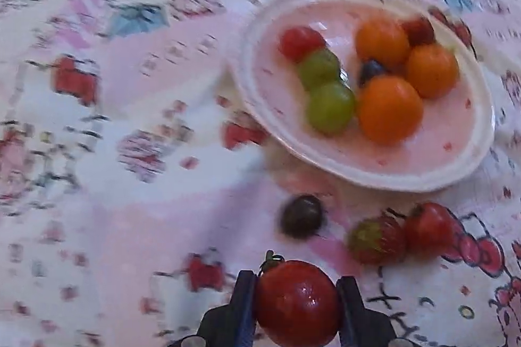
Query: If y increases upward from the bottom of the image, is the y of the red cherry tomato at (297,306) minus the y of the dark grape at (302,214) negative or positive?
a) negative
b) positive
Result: a) negative
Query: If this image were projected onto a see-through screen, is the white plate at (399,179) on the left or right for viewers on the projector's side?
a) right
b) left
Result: a) right
